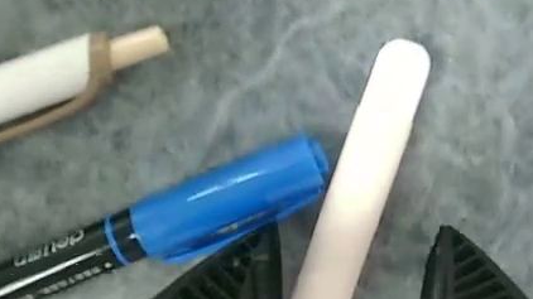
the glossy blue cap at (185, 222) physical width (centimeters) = 1.6
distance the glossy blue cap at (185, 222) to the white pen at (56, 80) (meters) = 0.038
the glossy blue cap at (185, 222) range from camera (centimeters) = 11.7
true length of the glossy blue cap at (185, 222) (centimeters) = 4.2
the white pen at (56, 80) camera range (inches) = 4.5
